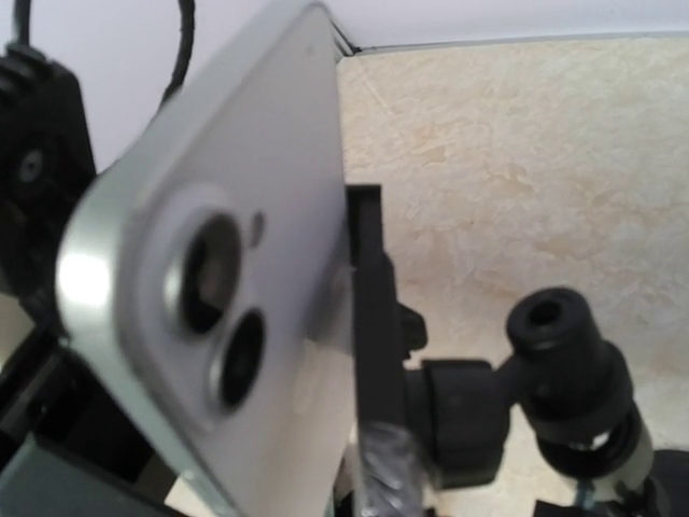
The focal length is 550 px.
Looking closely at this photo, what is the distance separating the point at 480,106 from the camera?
0.599 m

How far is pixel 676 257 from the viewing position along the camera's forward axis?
1.187ft

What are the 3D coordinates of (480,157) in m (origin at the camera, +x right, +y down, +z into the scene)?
(0.145, -0.104, 0.548)

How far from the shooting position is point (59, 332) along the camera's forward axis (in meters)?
0.145

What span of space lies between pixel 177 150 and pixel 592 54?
0.600 meters

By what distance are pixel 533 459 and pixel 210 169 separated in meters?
0.347

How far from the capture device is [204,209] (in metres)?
0.061

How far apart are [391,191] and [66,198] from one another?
49.9 centimetres

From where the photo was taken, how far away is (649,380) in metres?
0.327

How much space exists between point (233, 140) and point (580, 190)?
446mm

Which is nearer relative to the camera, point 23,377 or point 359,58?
point 23,377

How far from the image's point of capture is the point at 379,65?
80.0 centimetres

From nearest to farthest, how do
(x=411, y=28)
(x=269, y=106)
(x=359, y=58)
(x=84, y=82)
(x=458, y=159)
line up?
(x=269, y=106) < (x=458, y=159) < (x=84, y=82) < (x=411, y=28) < (x=359, y=58)

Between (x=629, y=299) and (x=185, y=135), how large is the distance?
38.6 centimetres

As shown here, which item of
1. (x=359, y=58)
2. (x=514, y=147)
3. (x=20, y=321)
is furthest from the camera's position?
(x=359, y=58)

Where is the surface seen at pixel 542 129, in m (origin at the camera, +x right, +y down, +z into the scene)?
(0.201, -0.128, 0.519)

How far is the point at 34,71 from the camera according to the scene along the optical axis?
0.093 meters

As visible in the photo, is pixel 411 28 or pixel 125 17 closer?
pixel 125 17

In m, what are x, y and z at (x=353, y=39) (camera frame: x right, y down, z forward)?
(0.024, -0.377, 0.904)

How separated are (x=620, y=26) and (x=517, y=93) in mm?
148

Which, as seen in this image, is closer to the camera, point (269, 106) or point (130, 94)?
point (269, 106)

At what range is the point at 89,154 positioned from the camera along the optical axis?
124 mm

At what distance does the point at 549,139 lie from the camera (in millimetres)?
506
